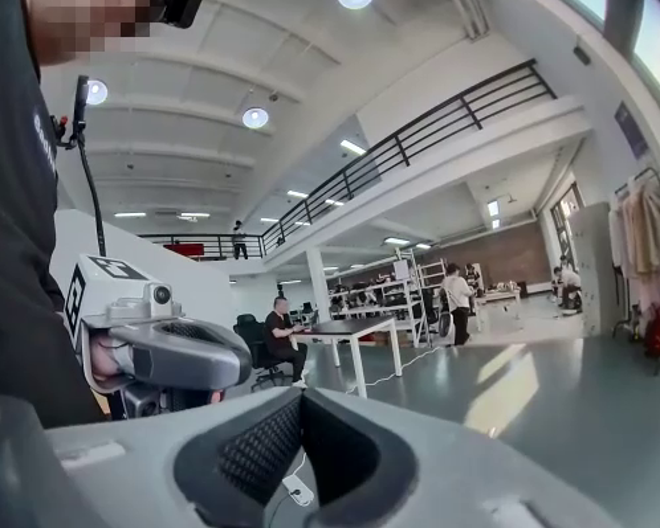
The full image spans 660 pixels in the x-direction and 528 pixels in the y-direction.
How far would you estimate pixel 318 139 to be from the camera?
4398mm

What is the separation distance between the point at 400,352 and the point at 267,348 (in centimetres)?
213.1

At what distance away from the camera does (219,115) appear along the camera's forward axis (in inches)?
152.69

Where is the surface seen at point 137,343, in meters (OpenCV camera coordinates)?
(-0.134, 0.053, 0.096)

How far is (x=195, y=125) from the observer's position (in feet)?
13.03

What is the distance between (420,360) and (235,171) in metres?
7.13

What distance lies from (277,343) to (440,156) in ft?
11.10

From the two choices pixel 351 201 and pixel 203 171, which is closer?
pixel 351 201

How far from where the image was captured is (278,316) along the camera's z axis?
2.58m

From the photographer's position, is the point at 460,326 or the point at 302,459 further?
the point at 460,326

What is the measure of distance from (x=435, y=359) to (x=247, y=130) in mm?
6607

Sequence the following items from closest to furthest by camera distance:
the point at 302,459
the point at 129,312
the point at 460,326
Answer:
the point at 129,312 → the point at 302,459 → the point at 460,326

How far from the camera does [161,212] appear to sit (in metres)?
6.15

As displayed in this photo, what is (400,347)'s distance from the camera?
3332 millimetres

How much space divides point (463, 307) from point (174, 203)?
361.94 inches

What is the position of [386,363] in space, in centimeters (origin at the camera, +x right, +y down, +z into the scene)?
(87.3, 145.9, 276.7)

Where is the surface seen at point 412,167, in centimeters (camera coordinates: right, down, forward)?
(125.4, -145.9, 286.8)

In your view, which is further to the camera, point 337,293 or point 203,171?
point 203,171

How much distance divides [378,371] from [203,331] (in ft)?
9.39

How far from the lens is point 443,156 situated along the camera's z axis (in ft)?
8.37

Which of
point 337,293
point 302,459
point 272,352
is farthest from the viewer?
point 337,293

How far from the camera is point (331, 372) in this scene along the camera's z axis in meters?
2.73

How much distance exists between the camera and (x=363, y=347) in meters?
3.89
